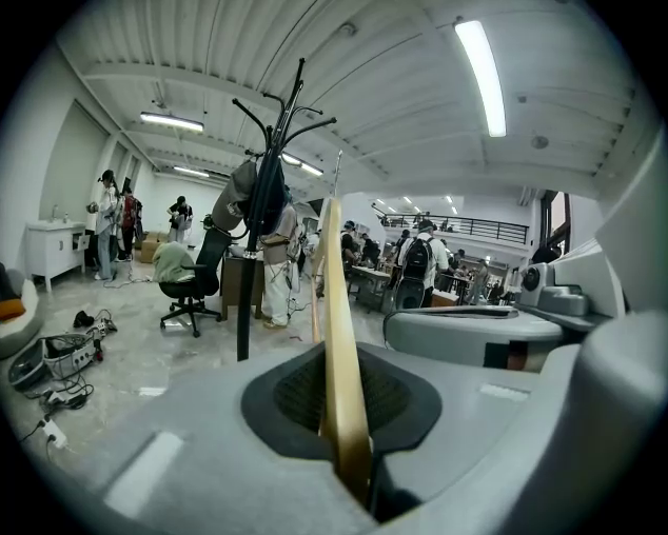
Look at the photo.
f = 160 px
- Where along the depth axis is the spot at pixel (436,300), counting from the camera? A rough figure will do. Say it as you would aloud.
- two hundred two centimetres
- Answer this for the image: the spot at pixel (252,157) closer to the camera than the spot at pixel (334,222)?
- no
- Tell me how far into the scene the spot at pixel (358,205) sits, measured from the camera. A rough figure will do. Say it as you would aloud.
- four hundred fifty-four centimetres
